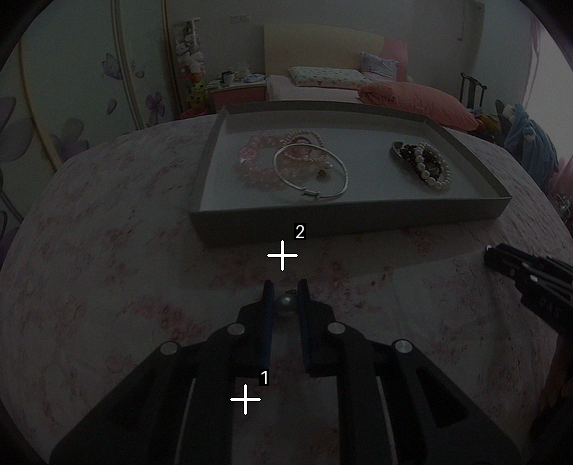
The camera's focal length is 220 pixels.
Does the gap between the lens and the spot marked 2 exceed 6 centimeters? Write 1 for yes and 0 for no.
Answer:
1
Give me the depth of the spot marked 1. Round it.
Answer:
Roughly 9 centimeters.
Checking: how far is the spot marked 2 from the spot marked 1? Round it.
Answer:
Roughly 9 centimeters.
